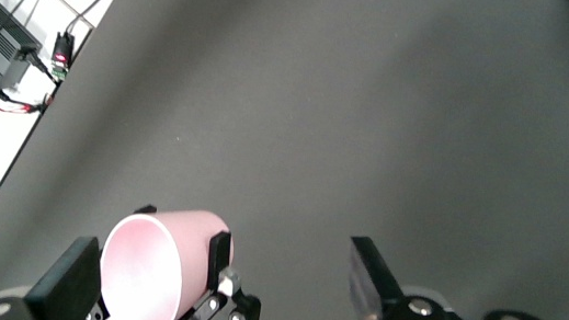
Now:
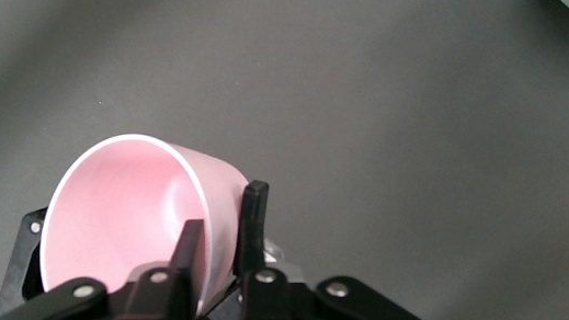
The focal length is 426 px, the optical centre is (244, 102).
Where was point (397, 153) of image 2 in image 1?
[445, 174]
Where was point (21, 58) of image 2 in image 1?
[113, 105]
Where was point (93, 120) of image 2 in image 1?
[173, 152]
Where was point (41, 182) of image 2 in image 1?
[136, 204]
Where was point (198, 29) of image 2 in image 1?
[254, 72]
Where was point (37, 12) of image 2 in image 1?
[123, 67]
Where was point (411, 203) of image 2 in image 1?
[463, 219]
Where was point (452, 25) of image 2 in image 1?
[490, 52]
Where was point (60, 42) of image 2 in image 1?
[142, 90]
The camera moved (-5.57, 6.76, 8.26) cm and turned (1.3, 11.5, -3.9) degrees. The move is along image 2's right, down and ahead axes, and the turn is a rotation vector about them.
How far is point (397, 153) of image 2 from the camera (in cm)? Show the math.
In image 1: (445, 174)
Lens distortion: small
Corrected for the turn = (445, 174) rotated by (-1.3, -11.5, 3.9) degrees = (344, 189)
Shift in x = 344 - 397 = -53 px
Pixels from centre = 344 - 244 = 100 px
Depth = (focal length * move right - pixels from centre * move ahead) / shift = (426 * (-5.57) - 100 * 8.26) / (-53) = (-2372.82 - 826) / (-53) = -3198.82 / (-53) = 60.4 cm
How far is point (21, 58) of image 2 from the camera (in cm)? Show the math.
In image 1: (113, 105)
Lens distortion: small
Corrected for the turn = (113, 105) rotated by (-1.3, -11.5, 3.9) degrees = (12, 103)
Shift in y = 103 - 58 = 45 px
Pixels from centre = 103 - 102 = 1 px
Depth = (focal length * move down - pixels from centre * move ahead) / shift = (426 * 6.76 - 1 * 8.26) / 45 = (2879.76 - 8.26) / 45 = 2871.5 / 45 = 63.8 cm
